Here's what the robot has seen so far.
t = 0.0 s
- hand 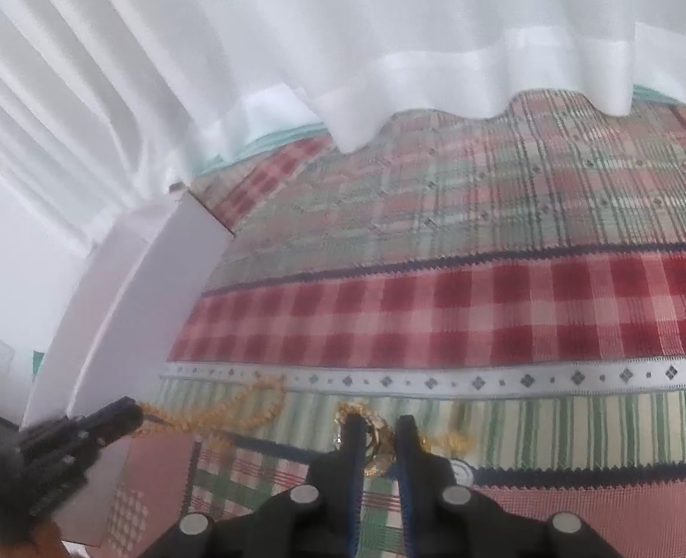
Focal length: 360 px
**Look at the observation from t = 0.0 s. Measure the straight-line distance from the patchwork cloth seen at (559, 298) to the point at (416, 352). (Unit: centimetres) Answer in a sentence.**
The point at (416, 352) lies at a distance from the patchwork cloth seen at (559, 298) of about 11.1 cm.

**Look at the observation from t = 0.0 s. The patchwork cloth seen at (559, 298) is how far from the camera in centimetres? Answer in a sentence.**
The patchwork cloth seen at (559, 298) sits 21.6 cm from the camera.

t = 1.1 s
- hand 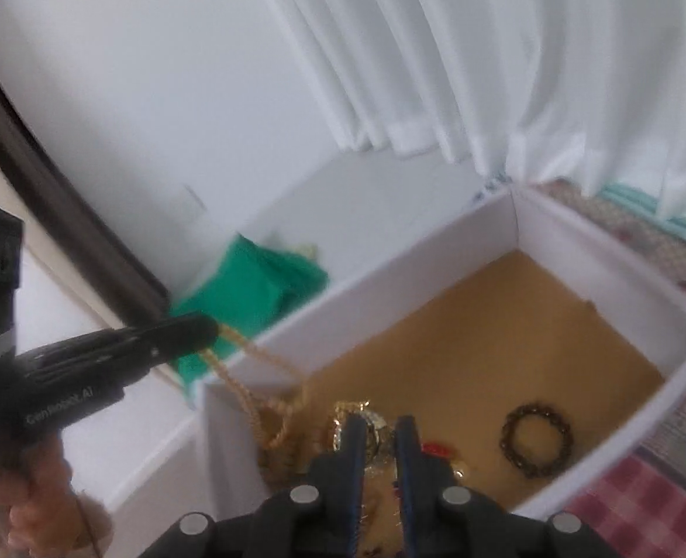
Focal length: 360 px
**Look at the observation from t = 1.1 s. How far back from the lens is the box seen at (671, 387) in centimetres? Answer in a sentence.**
The z-distance from the camera to the box seen at (671, 387) is 16.2 cm.

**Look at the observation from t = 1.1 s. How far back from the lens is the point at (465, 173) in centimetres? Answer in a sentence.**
Along the camera's viewing axis, the point at (465, 173) is 64.4 cm out.

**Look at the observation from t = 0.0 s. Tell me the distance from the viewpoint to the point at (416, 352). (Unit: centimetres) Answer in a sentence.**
The camera is separated from the point at (416, 352) by 24.9 cm.

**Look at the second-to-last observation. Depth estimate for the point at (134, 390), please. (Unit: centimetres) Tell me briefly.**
The point at (134, 390) sits 37.3 cm from the camera.

